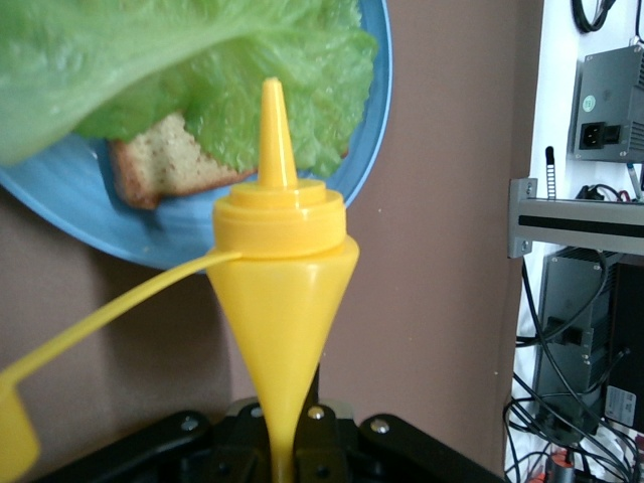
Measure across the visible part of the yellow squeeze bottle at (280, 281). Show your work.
Real span ≈ 3.3 cm
Edges: (219, 264), (340, 299)
Span in pixels = sqrt((340 - 219)^2 + (299 - 264)^2) = 126 px
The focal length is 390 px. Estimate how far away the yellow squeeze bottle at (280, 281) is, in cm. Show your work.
Distance from the camera = focal length * real span / span in pixels = 390 * 3.3 / 126 = 10.2 cm
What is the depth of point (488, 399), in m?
0.424
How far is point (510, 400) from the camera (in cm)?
45.1
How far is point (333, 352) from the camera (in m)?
0.263
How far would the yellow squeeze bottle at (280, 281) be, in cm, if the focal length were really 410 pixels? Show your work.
Distance from the camera = focal length * real span / span in pixels = 410 * 3.3 / 126 = 10.7 cm
